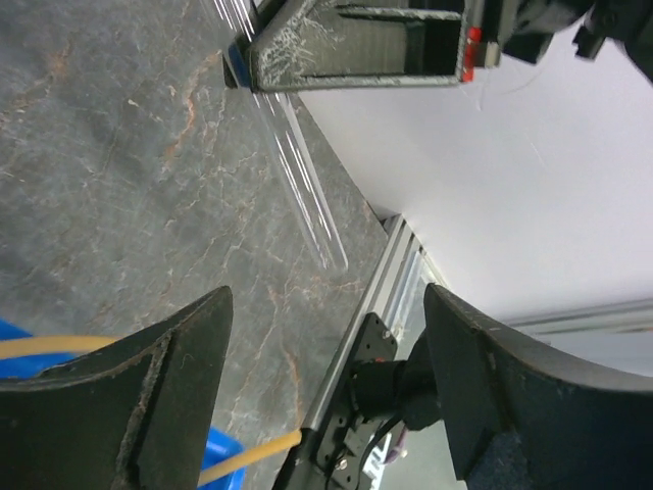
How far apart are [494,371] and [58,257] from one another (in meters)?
0.286

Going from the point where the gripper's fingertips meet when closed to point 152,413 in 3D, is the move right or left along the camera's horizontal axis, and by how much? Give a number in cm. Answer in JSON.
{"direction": "left", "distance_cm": 3.6}

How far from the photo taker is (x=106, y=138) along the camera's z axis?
31.5 centimetres

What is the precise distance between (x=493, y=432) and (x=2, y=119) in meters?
0.334

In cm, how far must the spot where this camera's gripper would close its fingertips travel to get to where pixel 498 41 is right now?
11.7

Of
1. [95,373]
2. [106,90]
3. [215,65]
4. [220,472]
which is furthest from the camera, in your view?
[215,65]

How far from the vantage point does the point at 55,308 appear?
0.259 metres

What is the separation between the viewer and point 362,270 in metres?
0.544

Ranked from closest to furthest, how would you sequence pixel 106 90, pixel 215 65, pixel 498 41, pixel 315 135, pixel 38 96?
pixel 498 41
pixel 38 96
pixel 106 90
pixel 215 65
pixel 315 135

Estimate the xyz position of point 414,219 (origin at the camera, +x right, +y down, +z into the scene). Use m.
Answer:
(0.136, -0.044, 0.664)

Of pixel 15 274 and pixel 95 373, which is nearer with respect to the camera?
pixel 95 373

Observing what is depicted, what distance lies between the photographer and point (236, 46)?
12.2 cm

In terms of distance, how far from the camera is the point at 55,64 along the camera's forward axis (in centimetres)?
29.9

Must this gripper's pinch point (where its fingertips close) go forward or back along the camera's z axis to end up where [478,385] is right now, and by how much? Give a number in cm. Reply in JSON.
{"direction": "back", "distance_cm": 5.4}

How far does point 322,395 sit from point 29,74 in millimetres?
375

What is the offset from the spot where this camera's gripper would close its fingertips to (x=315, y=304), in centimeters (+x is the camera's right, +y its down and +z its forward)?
(-1.7, 4.7, 30.5)

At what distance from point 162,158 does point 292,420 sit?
0.271 m

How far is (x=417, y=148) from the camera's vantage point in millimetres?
580

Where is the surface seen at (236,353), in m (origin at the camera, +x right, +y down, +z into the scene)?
(-0.086, 0.095, 0.356)

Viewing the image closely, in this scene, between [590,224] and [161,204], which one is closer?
[161,204]

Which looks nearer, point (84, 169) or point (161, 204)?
point (84, 169)

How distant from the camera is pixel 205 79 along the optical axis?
16.26 inches

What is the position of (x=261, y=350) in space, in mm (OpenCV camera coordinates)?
(-67, 98, 378)

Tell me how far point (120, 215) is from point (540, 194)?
20.52 inches

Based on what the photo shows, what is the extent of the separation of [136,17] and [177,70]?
0.055 m

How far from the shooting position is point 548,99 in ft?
1.572

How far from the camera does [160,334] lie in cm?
9.7
